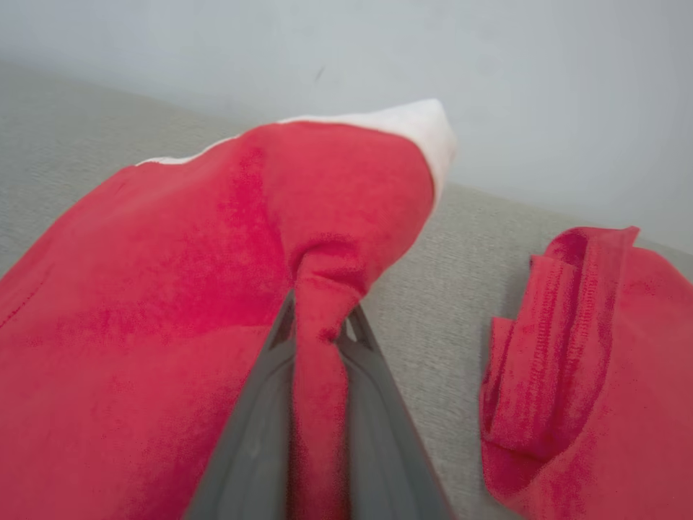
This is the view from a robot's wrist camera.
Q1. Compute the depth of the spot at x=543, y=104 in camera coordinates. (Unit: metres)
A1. 0.37 metres

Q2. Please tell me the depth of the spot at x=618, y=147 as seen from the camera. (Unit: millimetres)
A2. 373 millimetres

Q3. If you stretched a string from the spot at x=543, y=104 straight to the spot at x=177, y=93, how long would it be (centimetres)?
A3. 43 centimetres

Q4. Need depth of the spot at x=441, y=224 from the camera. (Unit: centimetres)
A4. 25 centimetres

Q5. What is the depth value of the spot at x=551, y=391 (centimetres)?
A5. 15 centimetres

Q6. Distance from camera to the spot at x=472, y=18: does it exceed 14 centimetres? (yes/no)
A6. Yes

